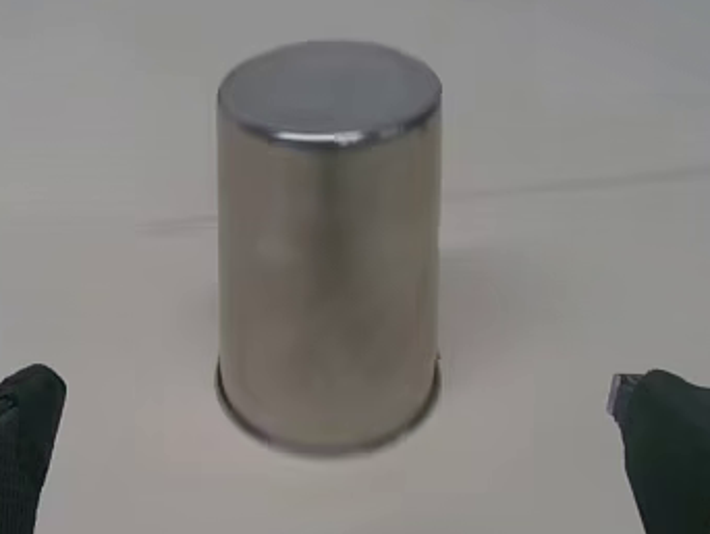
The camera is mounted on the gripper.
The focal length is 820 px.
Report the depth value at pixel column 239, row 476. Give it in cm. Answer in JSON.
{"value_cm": 18.2}
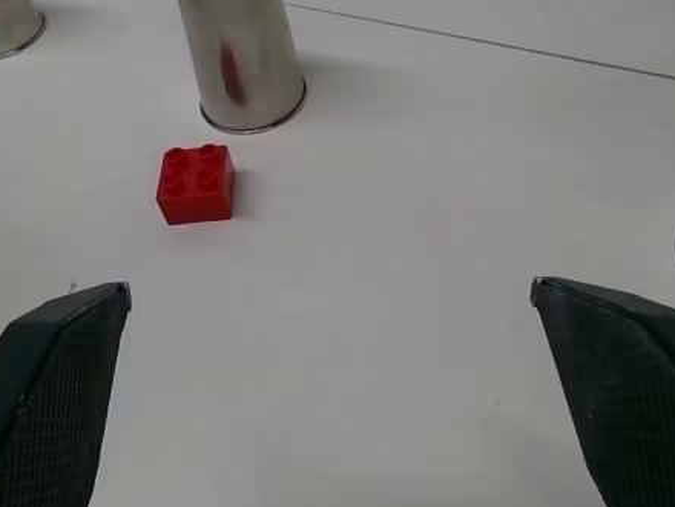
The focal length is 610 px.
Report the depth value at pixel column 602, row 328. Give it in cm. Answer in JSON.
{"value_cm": 8.7}
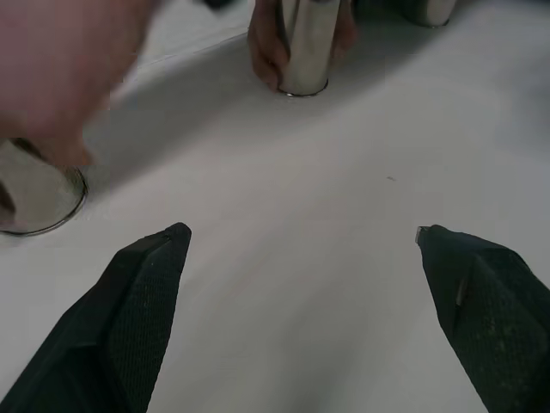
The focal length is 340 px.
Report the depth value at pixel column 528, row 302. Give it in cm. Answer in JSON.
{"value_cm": 6.1}
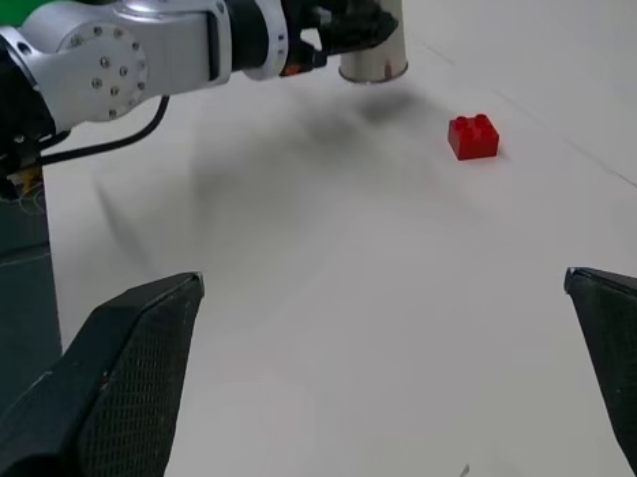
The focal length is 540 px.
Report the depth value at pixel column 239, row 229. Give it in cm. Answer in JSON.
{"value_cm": 36.5}
